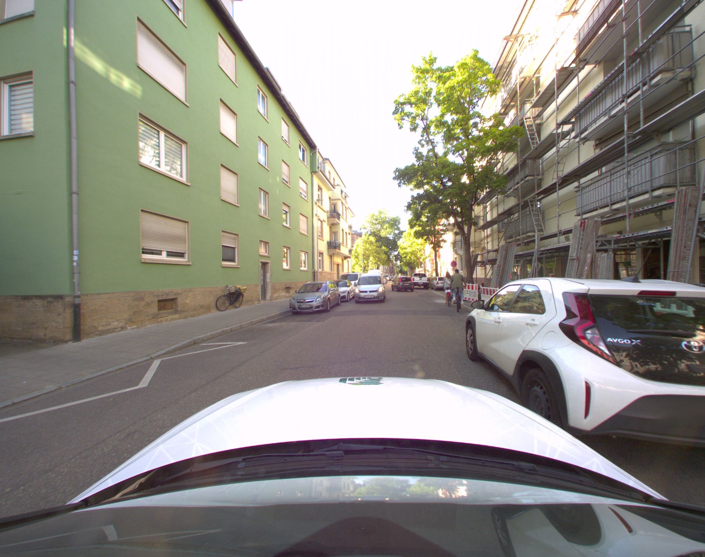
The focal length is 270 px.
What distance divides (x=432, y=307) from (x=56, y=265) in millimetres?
12839

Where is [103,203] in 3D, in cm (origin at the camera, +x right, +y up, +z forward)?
(-670, 198, 728)

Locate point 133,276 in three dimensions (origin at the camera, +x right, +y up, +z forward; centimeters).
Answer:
(-653, 7, 807)

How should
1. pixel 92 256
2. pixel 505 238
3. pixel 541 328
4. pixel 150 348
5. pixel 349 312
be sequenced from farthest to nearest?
pixel 505 238
pixel 349 312
pixel 92 256
pixel 150 348
pixel 541 328

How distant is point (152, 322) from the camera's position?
8.63 metres

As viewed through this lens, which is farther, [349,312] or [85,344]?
[349,312]

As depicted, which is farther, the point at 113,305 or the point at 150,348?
the point at 113,305

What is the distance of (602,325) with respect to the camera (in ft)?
6.92

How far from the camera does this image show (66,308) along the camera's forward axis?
650 cm

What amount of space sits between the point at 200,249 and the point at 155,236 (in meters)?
1.94

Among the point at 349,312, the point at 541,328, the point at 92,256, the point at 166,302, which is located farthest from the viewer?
the point at 349,312

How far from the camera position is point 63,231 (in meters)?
6.55

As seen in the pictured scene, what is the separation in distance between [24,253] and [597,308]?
37.0 feet

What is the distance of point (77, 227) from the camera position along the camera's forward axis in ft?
21.6

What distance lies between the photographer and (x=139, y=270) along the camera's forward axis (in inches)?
325

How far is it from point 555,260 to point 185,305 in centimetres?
1574

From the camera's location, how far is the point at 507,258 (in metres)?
12.7

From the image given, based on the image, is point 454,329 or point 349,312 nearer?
point 454,329

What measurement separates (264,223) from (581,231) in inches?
571

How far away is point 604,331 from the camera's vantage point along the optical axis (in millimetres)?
2138

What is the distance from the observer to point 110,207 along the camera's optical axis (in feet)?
24.4

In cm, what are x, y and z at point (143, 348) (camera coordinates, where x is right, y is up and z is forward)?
(-489, -160, 633)

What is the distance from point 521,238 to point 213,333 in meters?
13.8
